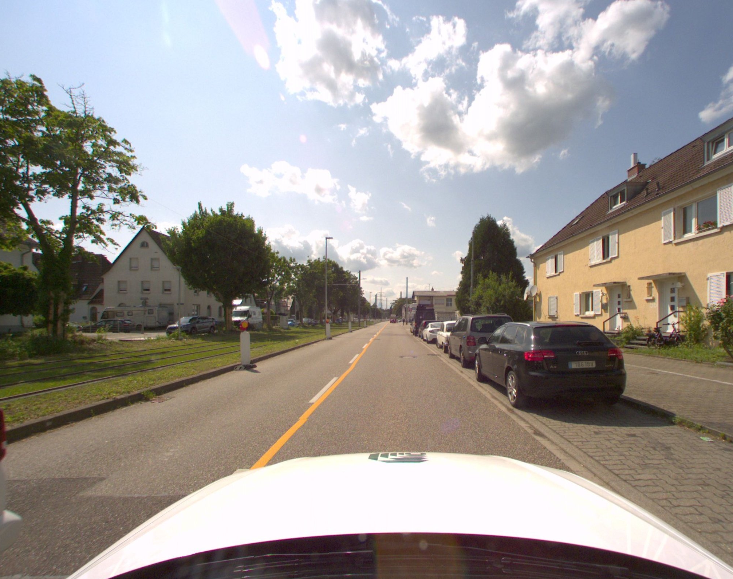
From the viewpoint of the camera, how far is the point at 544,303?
2525 cm

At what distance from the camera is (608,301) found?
17496 mm

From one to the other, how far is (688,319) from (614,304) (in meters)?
5.25

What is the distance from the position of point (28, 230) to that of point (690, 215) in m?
29.1

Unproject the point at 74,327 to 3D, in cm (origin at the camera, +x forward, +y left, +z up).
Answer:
(246, 190, -26)

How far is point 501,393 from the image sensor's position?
6.68 meters

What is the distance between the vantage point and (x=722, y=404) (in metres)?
4.89

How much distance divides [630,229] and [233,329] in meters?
31.8

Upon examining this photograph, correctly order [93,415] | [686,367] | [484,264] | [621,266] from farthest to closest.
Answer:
[484,264]
[621,266]
[686,367]
[93,415]

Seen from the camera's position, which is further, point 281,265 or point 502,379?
point 281,265

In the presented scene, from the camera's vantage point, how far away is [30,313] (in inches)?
86.4

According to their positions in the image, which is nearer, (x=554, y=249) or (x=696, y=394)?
(x=696, y=394)

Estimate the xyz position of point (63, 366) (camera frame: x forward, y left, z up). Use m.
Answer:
(2.29, 1.85, -0.47)

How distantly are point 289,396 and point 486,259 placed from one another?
116 feet

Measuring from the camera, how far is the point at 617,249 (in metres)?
16.9

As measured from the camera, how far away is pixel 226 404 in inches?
264

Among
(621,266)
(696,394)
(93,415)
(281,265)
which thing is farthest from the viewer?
(281,265)

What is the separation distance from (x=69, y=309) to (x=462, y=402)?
5594mm

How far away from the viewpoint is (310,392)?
761 centimetres

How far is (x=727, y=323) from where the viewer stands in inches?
329

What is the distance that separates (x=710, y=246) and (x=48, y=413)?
56.6 ft

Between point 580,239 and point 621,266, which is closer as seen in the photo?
point 621,266

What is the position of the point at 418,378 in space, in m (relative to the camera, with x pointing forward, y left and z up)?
(8.93, -1.39, -2.30)
